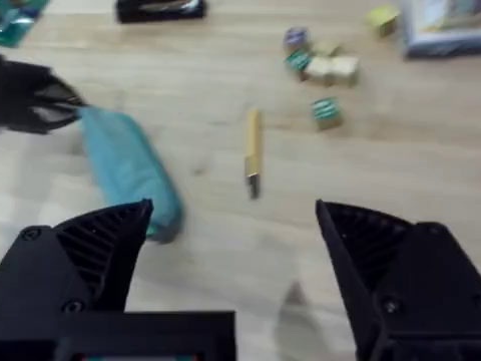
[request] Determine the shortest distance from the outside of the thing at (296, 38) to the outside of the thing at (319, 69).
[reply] 3 cm
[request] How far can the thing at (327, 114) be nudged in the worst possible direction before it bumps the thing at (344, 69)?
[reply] 4 cm
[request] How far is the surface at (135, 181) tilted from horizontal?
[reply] 56°
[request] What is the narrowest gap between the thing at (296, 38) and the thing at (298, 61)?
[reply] 1 cm
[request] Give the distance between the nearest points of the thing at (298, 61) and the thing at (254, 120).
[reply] 7 cm
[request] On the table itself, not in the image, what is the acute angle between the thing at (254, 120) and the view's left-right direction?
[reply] 88°
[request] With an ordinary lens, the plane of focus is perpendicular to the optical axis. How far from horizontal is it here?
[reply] 28°
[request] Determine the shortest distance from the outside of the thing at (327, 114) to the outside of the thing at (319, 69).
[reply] 4 cm
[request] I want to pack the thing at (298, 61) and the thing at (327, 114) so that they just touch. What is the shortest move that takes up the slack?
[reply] 6 cm
